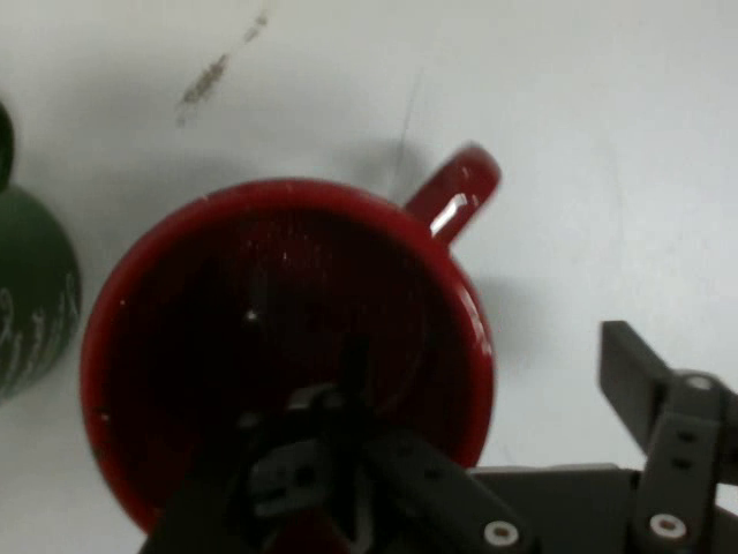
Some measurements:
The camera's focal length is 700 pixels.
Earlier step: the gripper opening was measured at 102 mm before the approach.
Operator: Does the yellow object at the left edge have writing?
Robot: Yes, but it's green, not yellow.
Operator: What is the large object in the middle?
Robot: It is a red mug with a handle.
Operator: is the point at (84, 24) further away than 160 mm from cam
Robot: yes
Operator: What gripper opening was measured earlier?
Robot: 102 mm
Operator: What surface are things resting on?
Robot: A whitish surface with some marks
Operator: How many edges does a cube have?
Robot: 12 edges
